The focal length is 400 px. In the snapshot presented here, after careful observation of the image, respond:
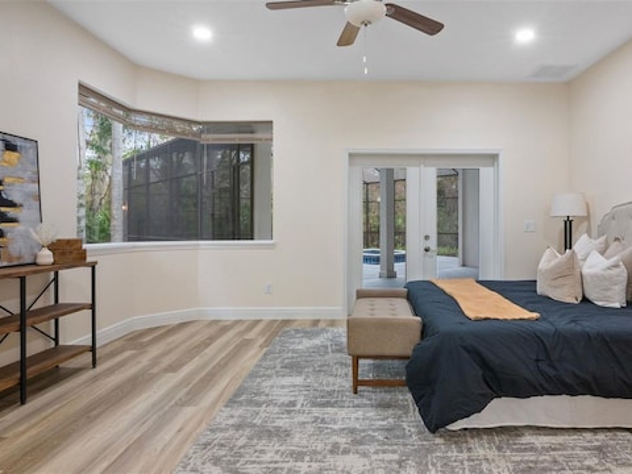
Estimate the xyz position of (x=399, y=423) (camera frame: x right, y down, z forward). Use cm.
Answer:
(47, 104, 223)

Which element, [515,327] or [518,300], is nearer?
[515,327]

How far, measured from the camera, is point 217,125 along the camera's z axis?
505 cm

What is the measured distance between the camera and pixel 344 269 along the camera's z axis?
15.8ft

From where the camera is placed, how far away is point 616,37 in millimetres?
3436

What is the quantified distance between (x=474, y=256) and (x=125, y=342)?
394cm

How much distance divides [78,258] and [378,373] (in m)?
2.46

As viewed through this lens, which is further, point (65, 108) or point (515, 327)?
point (65, 108)

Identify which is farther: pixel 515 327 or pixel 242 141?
pixel 242 141

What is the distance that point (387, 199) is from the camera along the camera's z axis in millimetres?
4927

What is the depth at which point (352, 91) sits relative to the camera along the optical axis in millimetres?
4827

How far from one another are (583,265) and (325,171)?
2.92m

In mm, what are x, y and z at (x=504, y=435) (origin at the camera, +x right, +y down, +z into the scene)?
(999, 1045, 2042)

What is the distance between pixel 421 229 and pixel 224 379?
2.94 meters

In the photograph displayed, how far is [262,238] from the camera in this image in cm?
502

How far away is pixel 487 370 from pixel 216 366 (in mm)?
2117

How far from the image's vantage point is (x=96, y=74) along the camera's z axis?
402 centimetres

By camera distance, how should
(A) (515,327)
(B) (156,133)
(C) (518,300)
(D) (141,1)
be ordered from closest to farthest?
(A) (515,327), (C) (518,300), (D) (141,1), (B) (156,133)

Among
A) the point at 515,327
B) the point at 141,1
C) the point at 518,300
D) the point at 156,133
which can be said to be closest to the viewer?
the point at 515,327

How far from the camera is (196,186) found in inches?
198

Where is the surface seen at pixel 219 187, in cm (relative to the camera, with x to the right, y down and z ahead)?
(-116, -60, 508)

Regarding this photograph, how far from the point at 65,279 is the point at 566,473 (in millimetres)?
3790

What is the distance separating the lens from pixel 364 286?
5010 millimetres
